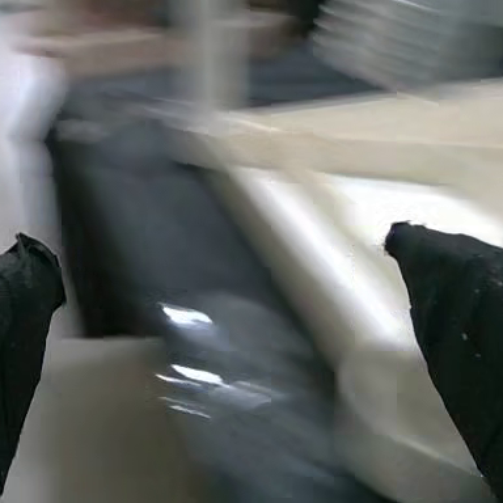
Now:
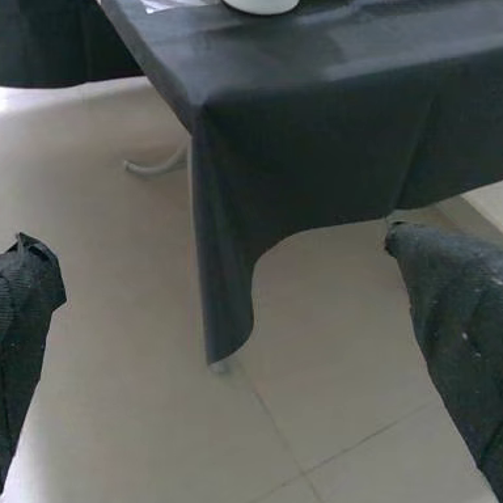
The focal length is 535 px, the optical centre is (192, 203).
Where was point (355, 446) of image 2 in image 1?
out of view
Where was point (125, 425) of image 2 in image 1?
out of view
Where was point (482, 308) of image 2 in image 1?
on the gripper
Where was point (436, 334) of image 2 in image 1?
on the gripper
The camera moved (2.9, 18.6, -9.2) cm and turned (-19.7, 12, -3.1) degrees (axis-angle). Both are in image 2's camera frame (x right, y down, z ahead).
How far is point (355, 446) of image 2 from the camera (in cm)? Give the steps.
Match in image 1: out of view, so can't triangulate
Depth ~ 88.4 cm
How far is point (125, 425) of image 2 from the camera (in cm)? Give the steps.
Match in image 1: out of view, so can't triangulate
Depth ~ 85.8 cm
